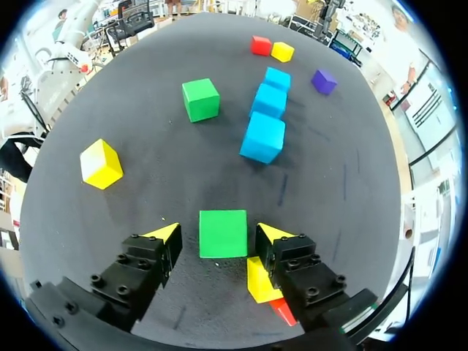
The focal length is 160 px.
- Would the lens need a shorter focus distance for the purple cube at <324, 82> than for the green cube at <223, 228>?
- No.
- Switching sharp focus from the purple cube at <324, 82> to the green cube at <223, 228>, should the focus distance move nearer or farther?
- Nearer.
